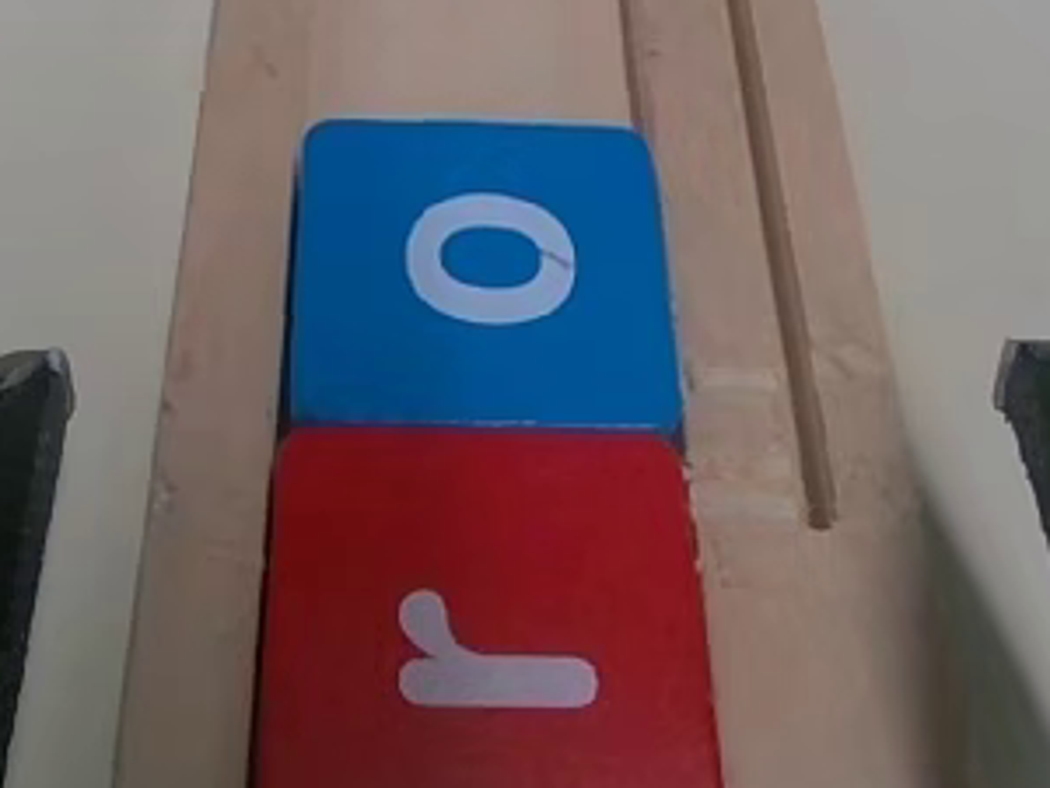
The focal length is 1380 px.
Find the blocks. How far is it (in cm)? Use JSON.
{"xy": [491, 646], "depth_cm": 9.8}
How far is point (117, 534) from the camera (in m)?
0.12
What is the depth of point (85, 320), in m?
0.13
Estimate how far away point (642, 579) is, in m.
0.10
